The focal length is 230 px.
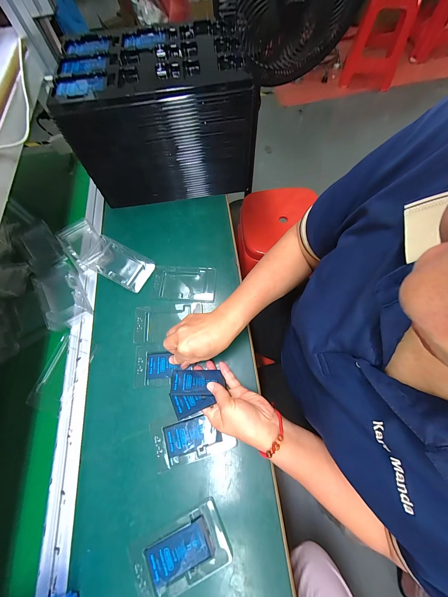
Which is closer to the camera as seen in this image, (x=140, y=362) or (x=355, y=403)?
(x=355, y=403)

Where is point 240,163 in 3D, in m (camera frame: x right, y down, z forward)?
(0.036, -0.291, 0.502)

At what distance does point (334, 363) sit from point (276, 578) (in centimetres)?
30.8

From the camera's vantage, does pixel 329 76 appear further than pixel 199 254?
Yes

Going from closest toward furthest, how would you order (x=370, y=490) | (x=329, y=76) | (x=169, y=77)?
(x=370, y=490) < (x=169, y=77) < (x=329, y=76)

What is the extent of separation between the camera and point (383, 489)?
0.212 meters

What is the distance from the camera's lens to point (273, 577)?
0.311 meters

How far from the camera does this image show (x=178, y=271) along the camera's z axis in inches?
19.12

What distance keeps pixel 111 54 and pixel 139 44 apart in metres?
0.061

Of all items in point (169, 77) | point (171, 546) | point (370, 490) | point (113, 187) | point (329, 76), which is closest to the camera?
point (370, 490)

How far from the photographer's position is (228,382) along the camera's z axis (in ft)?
1.238

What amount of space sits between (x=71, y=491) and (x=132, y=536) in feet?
0.379

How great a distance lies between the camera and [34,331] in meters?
0.462

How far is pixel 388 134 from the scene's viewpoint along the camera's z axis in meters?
1.980

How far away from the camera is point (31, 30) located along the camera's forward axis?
0.416 meters

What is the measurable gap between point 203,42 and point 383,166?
52.8 cm

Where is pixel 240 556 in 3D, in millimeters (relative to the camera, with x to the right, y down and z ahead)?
(22, 353, 319)

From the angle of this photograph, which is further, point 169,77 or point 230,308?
point 169,77

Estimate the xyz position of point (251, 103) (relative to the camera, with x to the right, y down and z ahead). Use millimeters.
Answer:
(46, -332, 397)

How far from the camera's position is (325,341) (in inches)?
10.56

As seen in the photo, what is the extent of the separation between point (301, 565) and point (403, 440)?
2.258 feet

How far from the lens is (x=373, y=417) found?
216 mm

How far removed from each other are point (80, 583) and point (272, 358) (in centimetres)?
49.4
